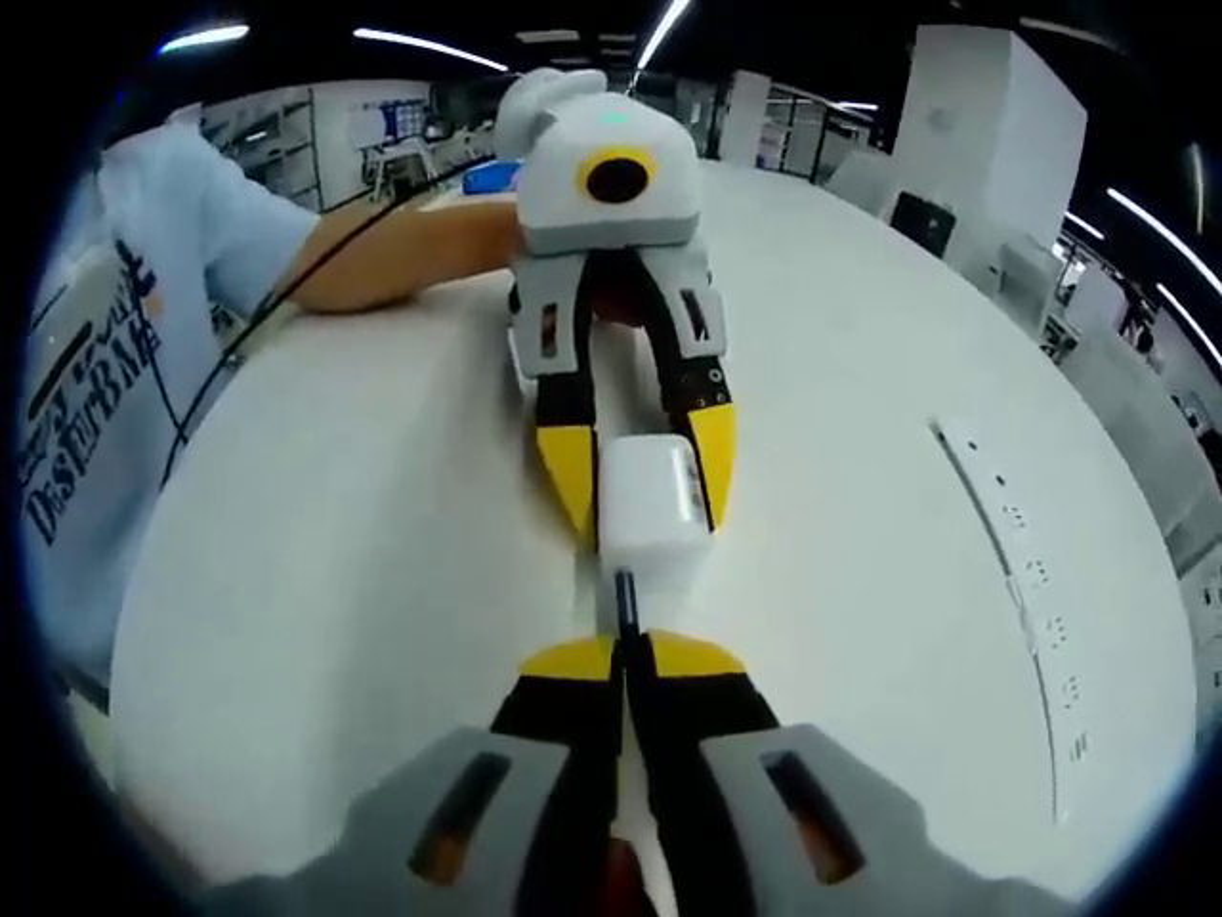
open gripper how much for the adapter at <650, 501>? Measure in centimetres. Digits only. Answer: 3.6
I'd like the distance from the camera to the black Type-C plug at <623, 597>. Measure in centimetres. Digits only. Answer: 13.0
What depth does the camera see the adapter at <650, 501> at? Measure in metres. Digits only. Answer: 0.136
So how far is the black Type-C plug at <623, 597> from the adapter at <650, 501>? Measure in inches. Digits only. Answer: 1.3
